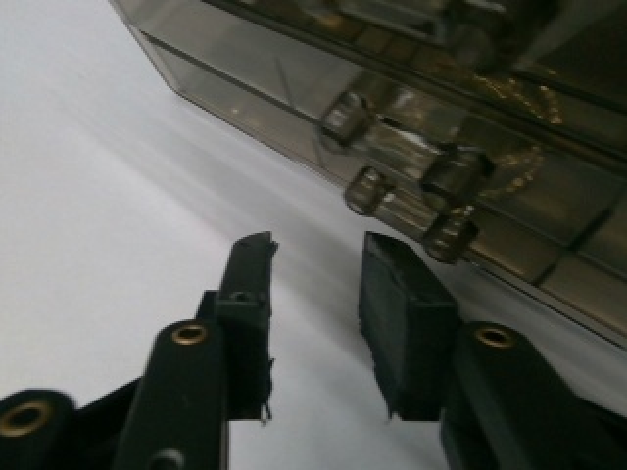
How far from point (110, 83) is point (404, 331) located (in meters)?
0.181

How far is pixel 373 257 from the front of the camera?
0.094 m

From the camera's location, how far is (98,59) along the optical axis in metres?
0.198

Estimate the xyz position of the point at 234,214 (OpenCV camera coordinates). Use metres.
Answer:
(-0.028, -0.007, 0.148)

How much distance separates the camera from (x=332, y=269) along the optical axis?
0.133m

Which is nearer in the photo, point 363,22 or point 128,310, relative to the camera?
point 363,22

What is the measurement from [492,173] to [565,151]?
0.050 feet

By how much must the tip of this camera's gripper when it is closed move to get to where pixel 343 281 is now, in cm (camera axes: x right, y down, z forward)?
(1.1, 0.8, 1.9)

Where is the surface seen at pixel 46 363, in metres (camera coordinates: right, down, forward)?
(-0.095, 0.046, 0.142)

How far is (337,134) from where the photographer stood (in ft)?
0.288

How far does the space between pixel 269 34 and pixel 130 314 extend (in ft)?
0.337

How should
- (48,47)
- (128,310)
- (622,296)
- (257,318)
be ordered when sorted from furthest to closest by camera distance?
(48,47) → (128,310) → (622,296) → (257,318)

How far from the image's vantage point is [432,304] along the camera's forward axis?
0.073 m

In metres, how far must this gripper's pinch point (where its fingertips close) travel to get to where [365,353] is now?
0.033

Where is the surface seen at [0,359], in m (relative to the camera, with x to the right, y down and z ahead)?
(-0.115, 0.046, 0.146)

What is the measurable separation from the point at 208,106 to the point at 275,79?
6.7 centimetres

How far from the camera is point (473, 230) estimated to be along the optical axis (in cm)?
10.4

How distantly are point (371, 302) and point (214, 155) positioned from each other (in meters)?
0.095

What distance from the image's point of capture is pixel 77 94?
19.2 cm

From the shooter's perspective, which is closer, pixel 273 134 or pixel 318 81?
pixel 318 81

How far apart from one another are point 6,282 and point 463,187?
0.563 feet

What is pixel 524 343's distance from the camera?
6.9cm

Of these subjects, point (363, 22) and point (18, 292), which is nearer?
point (363, 22)

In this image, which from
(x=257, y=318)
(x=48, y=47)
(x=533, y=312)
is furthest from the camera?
(x=48, y=47)

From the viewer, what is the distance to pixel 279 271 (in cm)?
13.7

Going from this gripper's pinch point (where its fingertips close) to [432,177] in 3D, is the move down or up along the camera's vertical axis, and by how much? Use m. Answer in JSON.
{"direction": "up", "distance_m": 0.017}

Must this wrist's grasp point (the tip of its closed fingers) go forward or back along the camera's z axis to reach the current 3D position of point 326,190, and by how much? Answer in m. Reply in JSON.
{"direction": "forward", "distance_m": 0.032}
